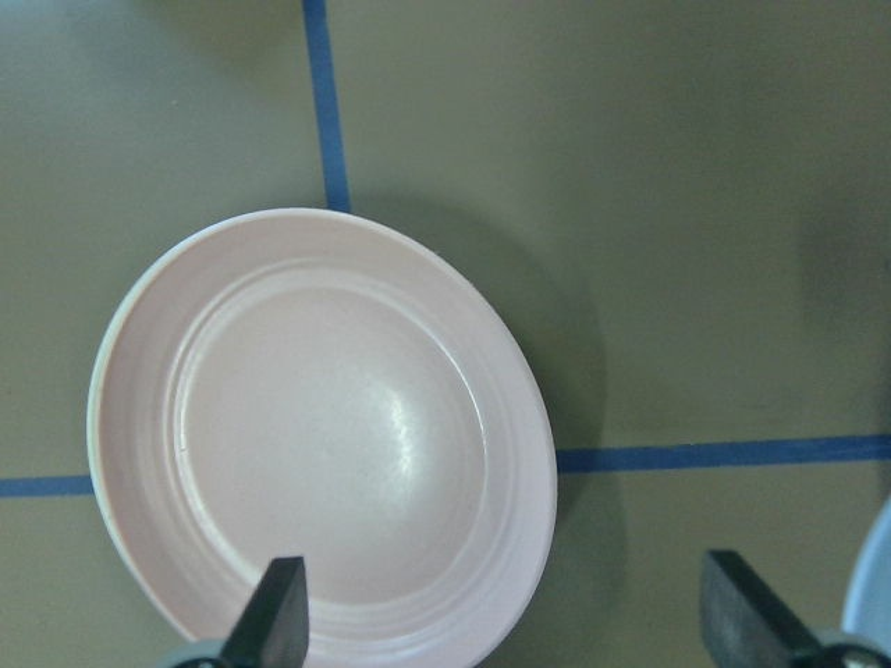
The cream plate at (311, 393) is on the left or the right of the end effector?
left

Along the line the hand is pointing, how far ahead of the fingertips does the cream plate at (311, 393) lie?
12.3 cm

